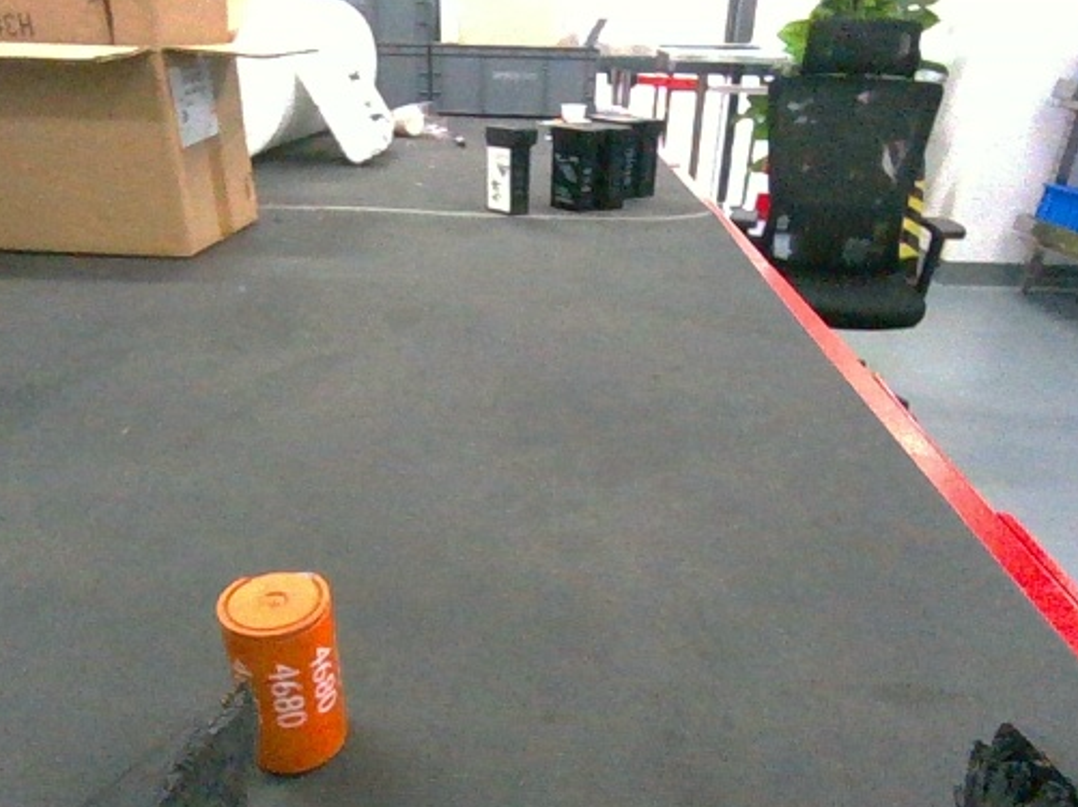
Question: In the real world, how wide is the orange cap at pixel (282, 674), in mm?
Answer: 39 mm wide.

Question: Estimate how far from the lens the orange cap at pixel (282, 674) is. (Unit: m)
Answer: Estimated at 0.342 m.

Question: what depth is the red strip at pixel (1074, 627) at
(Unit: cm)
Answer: Roughly 48.5 cm.

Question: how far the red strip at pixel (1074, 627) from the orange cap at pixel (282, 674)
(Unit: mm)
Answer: They're about 433 mm apart.

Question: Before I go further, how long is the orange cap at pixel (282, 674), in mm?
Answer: Estimated 88 mm.

